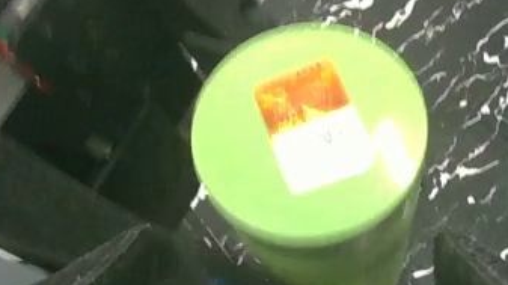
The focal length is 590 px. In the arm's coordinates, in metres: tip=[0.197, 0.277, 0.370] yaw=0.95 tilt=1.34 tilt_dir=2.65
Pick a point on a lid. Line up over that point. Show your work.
Lid: pixel (308, 151)
Where the gripper would land: (291, 242)
Error right in the picture ≈ 0.020 m
Error up in the picture ≈ 0.007 m
Picture right, in the arm's axes = (cos(yaw), sin(yaw)) = (cos(0.95), sin(0.95)) = (0.582, 0.813)
Picture up, in the arm's axes = (-sin(yaw), cos(yaw)) = (-0.813, 0.582)
Move = error right × picture right + error up × picture up = 0.020 × (0.582, 0.813) + 0.007 × (-0.813, 0.582) = (0.006, 0.020) m
Target = tip + move = (0.197, 0.277) + (0.006, 0.020) = (0.203, 0.297) m
Length of the move = √(0.006² + 0.020²) = 0.021 m
Lined up already (within 0.02 m)? 0.021 ≥ 0.02, so no
